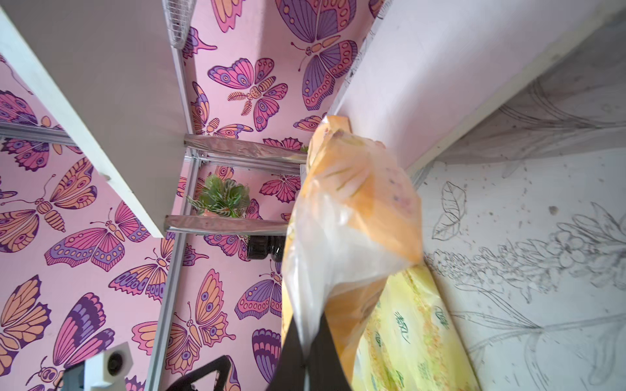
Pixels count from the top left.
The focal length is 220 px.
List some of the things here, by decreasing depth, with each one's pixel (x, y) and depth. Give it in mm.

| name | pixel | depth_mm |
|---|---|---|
| black cylindrical object | [259, 247] | 651 |
| green potted plant | [226, 198] | 632 |
| yellow plastic package | [410, 340] | 239 |
| white camera device | [107, 370] | 210 |
| white shelf board | [431, 71] | 208 |

